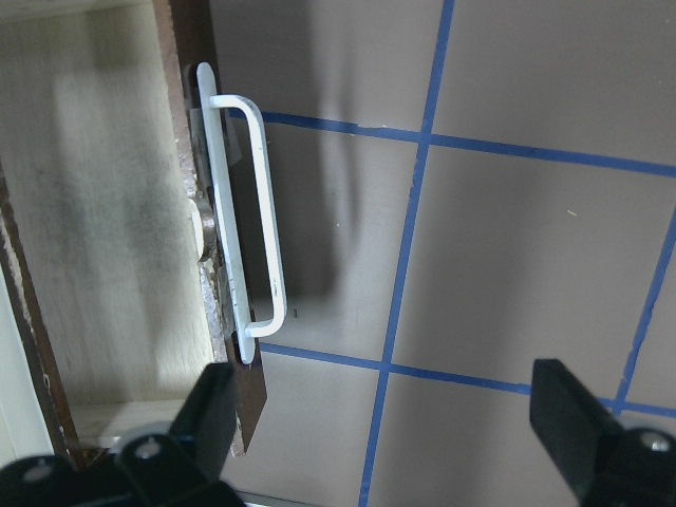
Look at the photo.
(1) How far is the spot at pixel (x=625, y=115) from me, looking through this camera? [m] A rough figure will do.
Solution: Approximately 0.43m
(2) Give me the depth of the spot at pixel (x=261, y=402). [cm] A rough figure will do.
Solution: Approximately 39cm
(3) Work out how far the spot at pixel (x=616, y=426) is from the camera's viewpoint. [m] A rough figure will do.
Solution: Approximately 0.11m
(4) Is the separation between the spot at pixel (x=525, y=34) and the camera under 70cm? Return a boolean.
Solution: True
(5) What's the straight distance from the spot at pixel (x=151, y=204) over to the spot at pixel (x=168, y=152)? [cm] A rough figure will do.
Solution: Approximately 4cm
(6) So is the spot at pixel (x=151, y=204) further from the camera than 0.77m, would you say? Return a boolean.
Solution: False
